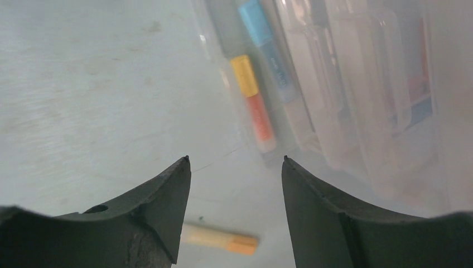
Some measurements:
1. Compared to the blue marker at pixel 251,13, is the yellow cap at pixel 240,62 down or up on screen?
Down
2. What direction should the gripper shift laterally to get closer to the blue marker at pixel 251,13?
Right
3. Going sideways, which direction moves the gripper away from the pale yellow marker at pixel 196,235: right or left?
Right
